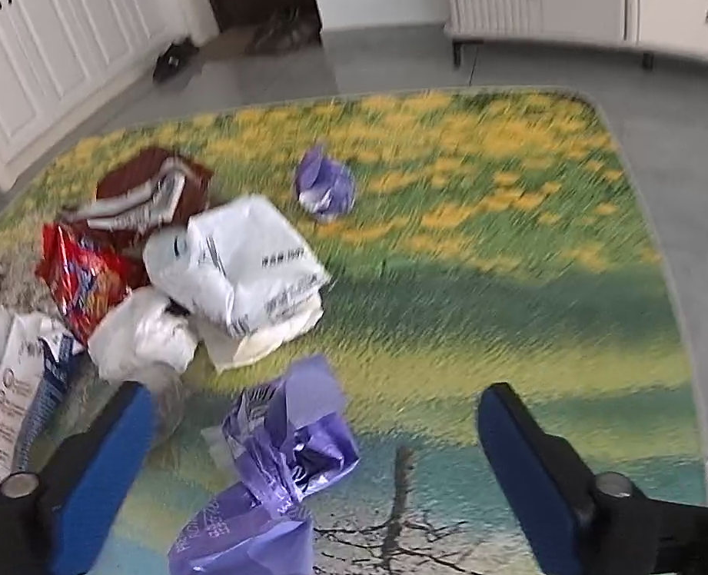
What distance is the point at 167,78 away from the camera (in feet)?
6.946

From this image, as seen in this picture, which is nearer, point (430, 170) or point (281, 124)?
point (430, 170)

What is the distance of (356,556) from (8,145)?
2193 mm

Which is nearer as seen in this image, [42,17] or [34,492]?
[34,492]

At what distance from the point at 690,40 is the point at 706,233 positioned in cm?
84.9

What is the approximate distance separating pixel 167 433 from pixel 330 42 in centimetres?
203.2

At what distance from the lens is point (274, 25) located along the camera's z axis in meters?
2.009

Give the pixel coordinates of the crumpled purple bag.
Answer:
(270,485)

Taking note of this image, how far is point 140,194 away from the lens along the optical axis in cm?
28.4

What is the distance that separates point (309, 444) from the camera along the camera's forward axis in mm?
160

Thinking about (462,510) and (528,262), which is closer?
(462,510)

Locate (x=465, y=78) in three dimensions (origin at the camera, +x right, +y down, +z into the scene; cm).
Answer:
(38.7, -69.7, 145.5)

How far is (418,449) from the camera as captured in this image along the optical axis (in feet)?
0.589

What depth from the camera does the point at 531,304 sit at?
21.7 cm

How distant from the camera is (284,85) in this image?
5.528ft

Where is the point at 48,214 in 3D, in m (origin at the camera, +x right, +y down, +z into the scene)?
(-0.297, -0.069, 0.389)

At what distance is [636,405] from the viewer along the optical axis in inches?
6.62

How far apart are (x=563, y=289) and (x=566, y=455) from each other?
15.3 centimetres
